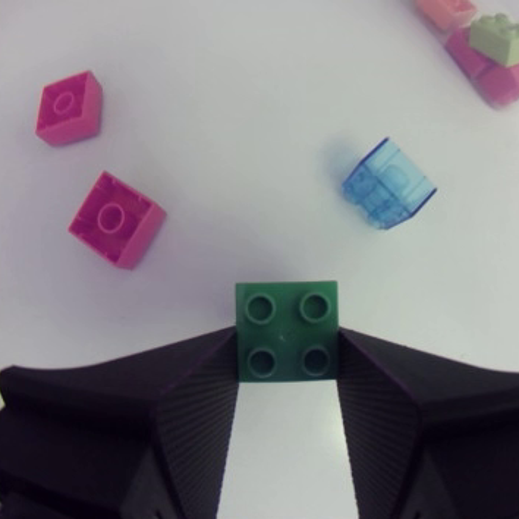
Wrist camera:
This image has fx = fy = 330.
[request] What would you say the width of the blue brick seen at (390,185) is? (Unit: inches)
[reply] 1.2 in
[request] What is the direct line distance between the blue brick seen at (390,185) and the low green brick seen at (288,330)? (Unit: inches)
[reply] 2.8 in
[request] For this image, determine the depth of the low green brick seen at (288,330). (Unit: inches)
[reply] Roughly 3.9 in.
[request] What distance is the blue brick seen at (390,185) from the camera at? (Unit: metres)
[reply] The blue brick seen at (390,185) sits about 0.130 m away.
